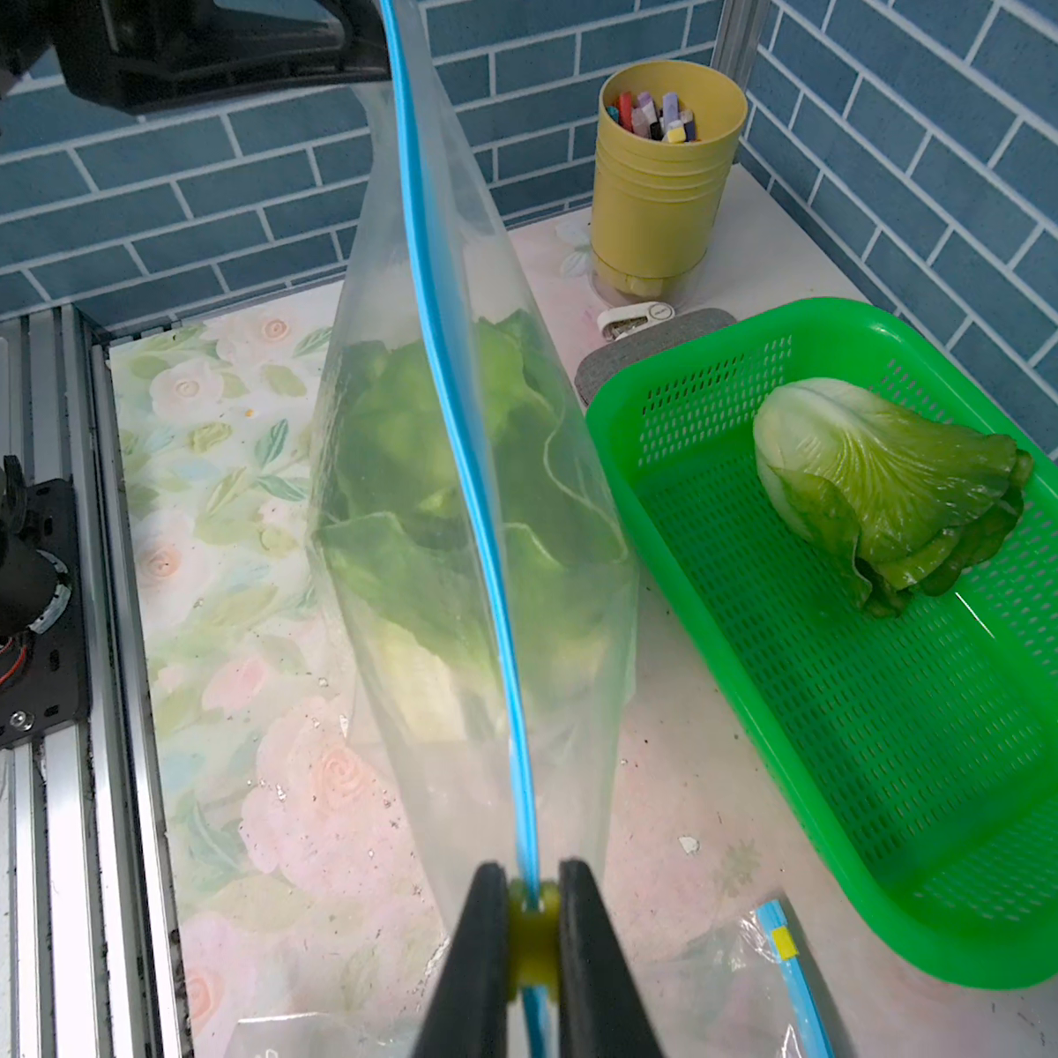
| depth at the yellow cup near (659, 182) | 464 mm |
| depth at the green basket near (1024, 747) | 399 mm |
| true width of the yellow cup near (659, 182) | 107 mm |
